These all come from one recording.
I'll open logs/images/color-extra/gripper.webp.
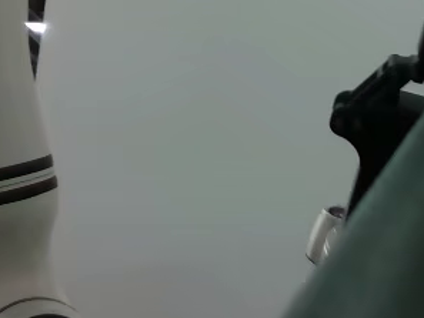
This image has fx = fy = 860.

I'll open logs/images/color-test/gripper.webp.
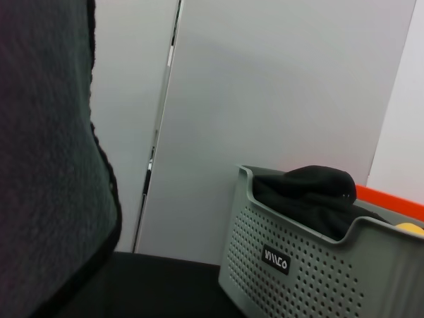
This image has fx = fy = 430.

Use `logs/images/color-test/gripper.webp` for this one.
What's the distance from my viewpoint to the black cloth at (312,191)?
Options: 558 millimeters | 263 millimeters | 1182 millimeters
558 millimeters
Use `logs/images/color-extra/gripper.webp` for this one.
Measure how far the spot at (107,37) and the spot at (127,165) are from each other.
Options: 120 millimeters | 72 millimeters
120 millimeters
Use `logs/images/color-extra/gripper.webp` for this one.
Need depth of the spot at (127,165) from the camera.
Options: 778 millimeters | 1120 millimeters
778 millimeters
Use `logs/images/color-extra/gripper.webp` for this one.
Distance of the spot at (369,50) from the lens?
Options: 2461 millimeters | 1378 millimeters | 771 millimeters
771 millimeters
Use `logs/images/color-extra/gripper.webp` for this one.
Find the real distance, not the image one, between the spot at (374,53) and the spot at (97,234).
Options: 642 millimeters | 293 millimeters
293 millimeters
